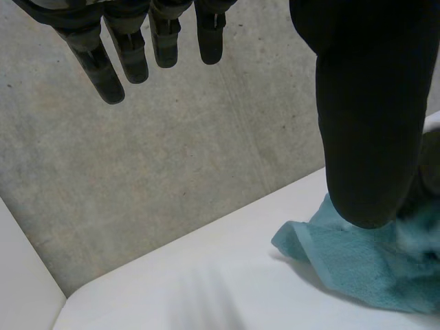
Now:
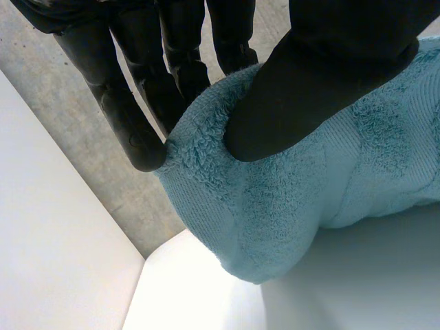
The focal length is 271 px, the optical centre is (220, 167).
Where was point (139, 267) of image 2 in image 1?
[58, 309]
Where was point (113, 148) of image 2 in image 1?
[49, 181]
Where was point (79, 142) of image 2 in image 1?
[11, 170]
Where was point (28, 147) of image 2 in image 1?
out of view
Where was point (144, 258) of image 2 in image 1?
[66, 296]
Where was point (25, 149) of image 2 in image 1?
out of view
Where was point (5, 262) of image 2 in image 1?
out of view
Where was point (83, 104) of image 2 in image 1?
[23, 132]
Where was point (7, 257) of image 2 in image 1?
out of view
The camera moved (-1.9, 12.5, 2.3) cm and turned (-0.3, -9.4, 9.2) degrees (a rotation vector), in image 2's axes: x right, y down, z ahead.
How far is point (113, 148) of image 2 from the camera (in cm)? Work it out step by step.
Same point in image 1: (49, 181)
Lens distortion: small
Without the rotation = (49, 181) rotated by (0.3, 9.4, -9.2) degrees = (110, 200)
Shift in y = 200 - 148 = 52 px
Pixels from centre = 200 - 167 = 33 px
Depth = (focal length · move down - pixels from centre · move ahead) / shift = (271 · 12.5 - 33 · 2.3) / 52 = (3387.5 - 75.9) / 52 = 3311.6 / 52 = 63.7 cm
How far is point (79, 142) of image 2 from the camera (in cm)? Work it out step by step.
Same point in image 1: (11, 170)
Lens distortion: small
Without the rotation = (11, 170) rotated by (0.3, 9.4, -9.2) degrees = (77, 195)
Shift in y = 195 - 142 = 53 px
Pixels from centre = 195 - 167 = 28 px
Depth = (focal length · move down - pixels from centre · move ahead) / shift = (271 · 12.5 - 28 · 2.3) / 53 = (3387.5 - 64.4) / 53 = 3323.1 / 53 = 62.7 cm
